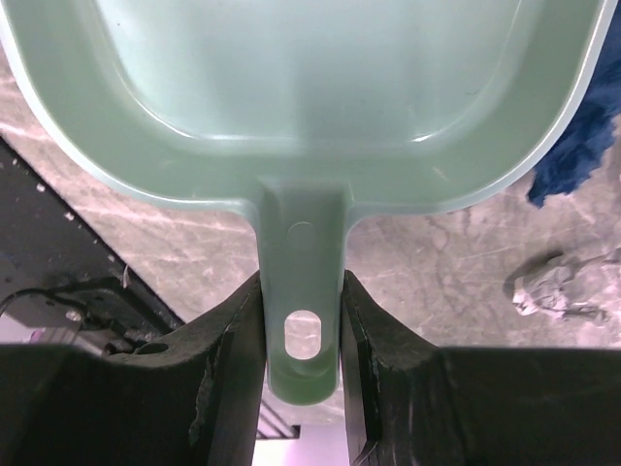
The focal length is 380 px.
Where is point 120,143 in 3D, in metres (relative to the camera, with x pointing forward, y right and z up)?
(0.117, -0.061, 0.027)

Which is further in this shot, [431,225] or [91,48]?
[431,225]

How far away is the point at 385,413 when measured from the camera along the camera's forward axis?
2.36 inches

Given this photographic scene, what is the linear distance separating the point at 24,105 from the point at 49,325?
8.14 inches

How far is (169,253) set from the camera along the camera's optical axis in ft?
0.746

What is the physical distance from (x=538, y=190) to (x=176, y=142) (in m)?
0.142

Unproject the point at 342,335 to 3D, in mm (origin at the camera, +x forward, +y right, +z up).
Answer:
(131, 8, -36)

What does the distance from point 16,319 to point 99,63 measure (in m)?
0.272

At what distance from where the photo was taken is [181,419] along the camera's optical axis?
2.43 inches

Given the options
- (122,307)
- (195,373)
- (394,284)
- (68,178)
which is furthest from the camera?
(122,307)

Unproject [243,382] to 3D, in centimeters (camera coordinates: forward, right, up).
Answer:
(10.7, -2.1, -4.3)

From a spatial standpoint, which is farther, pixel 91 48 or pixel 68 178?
pixel 68 178

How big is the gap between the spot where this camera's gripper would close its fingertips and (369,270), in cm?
9.0

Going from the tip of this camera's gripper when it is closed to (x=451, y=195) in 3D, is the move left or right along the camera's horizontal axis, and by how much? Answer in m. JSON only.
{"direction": "right", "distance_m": 0.044}

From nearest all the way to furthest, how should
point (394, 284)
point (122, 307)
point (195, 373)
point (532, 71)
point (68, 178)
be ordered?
point (195, 373) < point (532, 71) < point (68, 178) < point (394, 284) < point (122, 307)

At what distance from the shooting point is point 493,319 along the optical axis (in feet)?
0.881

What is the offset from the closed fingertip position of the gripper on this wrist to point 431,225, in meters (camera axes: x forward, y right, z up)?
(0.051, 0.065, 0.021)

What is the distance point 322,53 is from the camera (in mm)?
114

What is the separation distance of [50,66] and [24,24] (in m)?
0.010

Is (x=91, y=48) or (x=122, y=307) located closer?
(x=91, y=48)

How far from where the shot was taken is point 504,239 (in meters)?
0.205

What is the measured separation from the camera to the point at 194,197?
4.27 inches

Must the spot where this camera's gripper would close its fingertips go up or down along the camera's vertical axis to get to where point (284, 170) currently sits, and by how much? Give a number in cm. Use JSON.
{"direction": "up", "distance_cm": 3.8}

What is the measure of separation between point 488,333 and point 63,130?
0.942ft

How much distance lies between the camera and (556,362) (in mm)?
33

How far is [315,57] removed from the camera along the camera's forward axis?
0.114 meters

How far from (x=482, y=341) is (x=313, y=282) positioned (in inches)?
8.95
